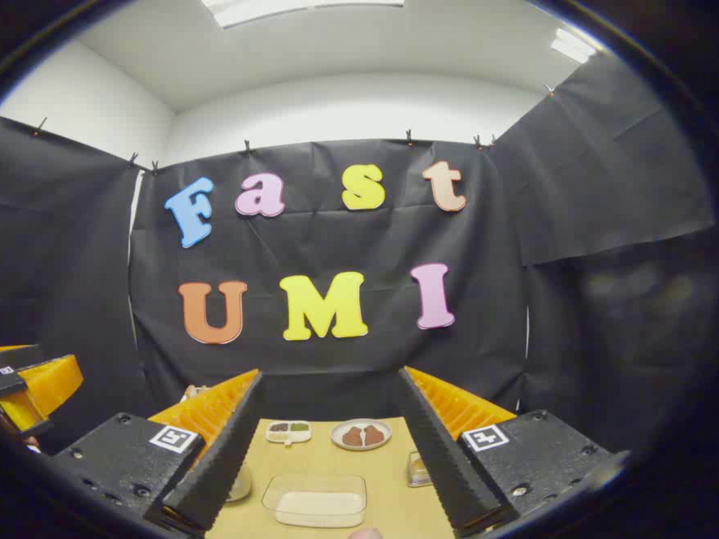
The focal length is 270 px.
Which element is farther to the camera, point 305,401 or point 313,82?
point 313,82

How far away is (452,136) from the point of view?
4.242 feet

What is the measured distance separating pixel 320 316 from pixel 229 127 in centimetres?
175.6

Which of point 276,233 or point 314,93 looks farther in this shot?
point 314,93

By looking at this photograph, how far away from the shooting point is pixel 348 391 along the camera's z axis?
99.0cm

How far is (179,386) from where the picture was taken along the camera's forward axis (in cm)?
86.3

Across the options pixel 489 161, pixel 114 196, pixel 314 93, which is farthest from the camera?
pixel 314 93

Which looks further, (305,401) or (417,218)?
(417,218)

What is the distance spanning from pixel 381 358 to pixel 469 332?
41.4 centimetres

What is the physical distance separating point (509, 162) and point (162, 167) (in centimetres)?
181.3

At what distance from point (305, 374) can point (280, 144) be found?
126.3cm

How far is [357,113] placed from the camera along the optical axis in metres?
1.591

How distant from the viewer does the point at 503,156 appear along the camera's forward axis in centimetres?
113.2

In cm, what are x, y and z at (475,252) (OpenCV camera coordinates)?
(54.9, -9.3, 113.7)

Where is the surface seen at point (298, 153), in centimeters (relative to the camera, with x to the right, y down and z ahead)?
(-28.3, -65.2, 113.3)

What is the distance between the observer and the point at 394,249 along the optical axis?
112.2 cm

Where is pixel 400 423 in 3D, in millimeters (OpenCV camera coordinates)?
(173, 645, 803)

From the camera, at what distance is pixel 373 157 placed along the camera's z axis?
47.06 inches

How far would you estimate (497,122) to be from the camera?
1.646 metres

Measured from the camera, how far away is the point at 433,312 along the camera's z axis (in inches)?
42.45

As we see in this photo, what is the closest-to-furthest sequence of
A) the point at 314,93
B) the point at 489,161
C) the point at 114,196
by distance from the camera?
the point at 114,196 < the point at 489,161 < the point at 314,93

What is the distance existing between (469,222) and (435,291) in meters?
0.412

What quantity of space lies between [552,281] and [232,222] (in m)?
1.450
